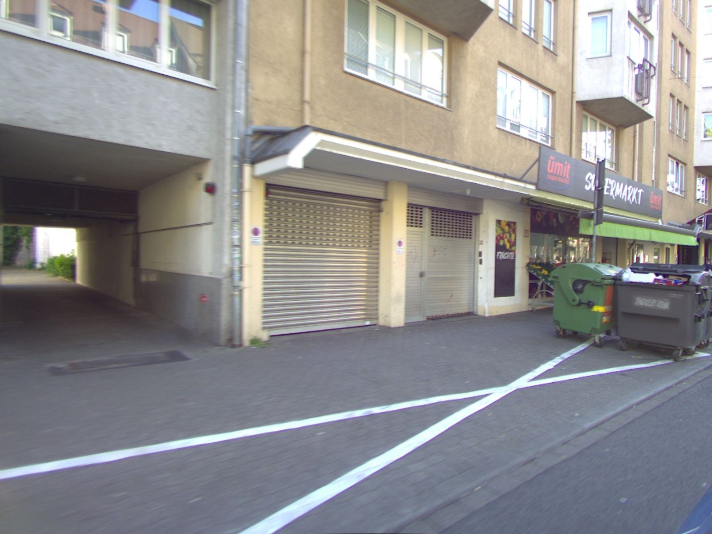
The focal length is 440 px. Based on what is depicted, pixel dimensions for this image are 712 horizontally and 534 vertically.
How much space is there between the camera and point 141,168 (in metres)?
8.57

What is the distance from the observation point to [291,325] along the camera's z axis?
27.1 feet

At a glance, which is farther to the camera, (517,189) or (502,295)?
(502,295)

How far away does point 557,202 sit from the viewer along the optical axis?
11.2 m

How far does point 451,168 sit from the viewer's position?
334 inches

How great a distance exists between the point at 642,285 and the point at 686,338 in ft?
3.41

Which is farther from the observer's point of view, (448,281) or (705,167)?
(705,167)

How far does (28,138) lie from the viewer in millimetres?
6524

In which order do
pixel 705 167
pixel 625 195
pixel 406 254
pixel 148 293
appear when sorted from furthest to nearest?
1. pixel 705 167
2. pixel 625 195
3. pixel 148 293
4. pixel 406 254

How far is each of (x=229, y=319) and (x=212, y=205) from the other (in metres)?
1.85

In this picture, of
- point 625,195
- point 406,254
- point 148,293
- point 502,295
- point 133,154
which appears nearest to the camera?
point 133,154

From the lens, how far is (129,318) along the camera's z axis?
9518 mm

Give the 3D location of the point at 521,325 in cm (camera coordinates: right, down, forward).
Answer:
(364, 123, 959)

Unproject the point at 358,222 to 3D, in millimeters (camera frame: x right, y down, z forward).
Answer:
(72, -887, 9152)

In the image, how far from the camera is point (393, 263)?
9.25m

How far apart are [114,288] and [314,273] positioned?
873 centimetres

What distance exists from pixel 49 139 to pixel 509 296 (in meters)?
10.5

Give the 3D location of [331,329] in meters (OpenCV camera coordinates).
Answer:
(-0.46, 1.17, 8.63)

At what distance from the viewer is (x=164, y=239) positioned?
31.8 feet

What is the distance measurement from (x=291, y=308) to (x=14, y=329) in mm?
4735

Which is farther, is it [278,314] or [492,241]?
[492,241]

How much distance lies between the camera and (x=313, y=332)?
831 cm

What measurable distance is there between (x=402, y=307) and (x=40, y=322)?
7091mm
